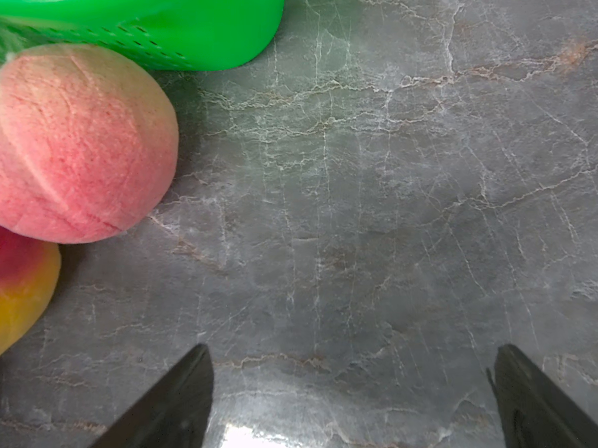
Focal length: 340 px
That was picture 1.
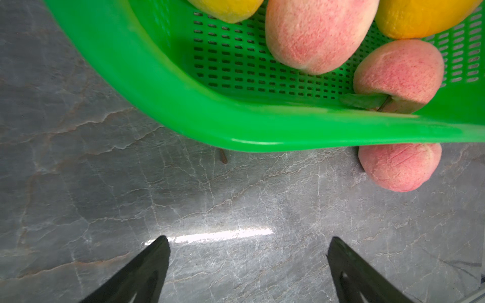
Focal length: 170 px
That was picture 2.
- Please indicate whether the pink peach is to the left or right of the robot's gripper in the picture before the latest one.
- Left.
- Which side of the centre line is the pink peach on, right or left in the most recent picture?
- Right.
